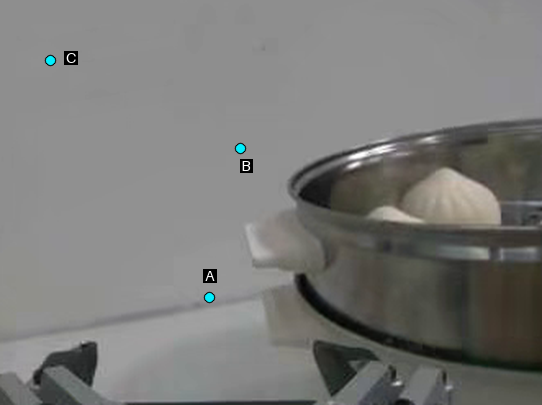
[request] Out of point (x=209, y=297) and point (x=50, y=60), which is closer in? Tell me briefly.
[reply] Looks like point (x=50, y=60).
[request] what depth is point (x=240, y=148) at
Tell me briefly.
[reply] Roughly 69.3 cm.
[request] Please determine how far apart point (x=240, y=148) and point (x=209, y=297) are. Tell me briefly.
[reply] approx 21.0 cm
